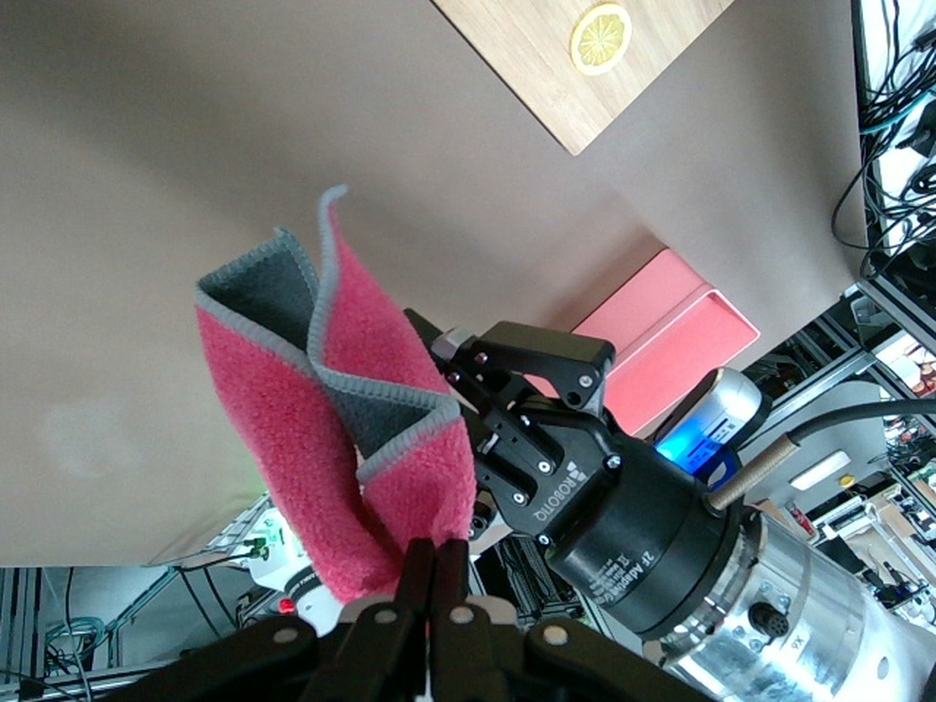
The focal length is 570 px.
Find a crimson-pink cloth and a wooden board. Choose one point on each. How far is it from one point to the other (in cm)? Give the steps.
Crimson-pink cloth: at (326, 379), depth ≈ 15.8 cm
Wooden board: at (521, 37), depth ≈ 48.0 cm
Difference in the image plane ≈ 29.1 cm
Depth difference = 48.0 - 15.8 = 32.2 cm
Total distance = √(difference in the image plane² + depth difference²) = √(29.1² + 32.2²) = 43.4 cm
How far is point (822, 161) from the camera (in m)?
0.817
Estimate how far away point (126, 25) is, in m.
0.372
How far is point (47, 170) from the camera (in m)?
0.417
